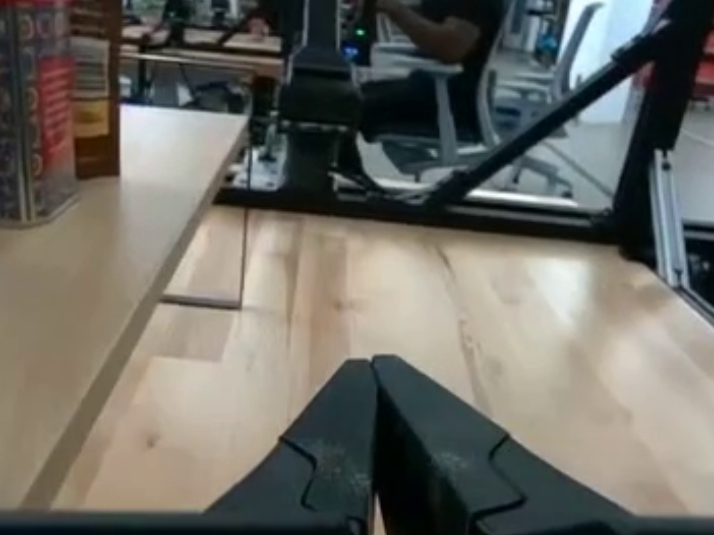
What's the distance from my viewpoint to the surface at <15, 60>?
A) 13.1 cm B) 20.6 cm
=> B
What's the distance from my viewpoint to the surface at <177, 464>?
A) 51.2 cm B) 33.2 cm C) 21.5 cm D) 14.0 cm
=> B
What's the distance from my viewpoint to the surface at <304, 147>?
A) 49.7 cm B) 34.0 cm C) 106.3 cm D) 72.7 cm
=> D
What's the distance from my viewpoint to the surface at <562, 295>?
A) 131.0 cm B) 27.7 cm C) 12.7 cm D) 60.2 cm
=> D
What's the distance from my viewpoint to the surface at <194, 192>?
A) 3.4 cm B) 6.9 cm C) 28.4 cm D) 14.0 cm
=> C
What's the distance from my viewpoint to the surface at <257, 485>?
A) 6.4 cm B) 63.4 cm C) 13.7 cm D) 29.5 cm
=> A
